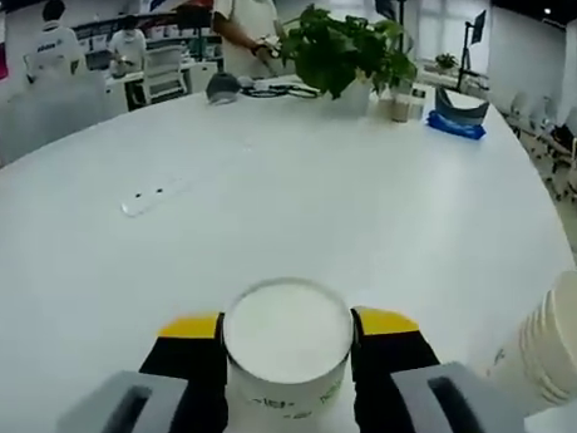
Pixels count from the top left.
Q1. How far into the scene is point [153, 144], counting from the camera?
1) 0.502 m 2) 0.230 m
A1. 1)

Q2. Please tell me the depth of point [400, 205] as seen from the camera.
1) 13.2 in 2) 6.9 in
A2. 1)

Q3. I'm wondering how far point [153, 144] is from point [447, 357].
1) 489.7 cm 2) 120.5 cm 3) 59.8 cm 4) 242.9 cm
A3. 3)

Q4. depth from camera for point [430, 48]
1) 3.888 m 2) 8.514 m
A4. 1)

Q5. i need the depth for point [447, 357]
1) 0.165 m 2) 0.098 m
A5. 1)

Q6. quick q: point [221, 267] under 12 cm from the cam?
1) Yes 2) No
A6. 2)

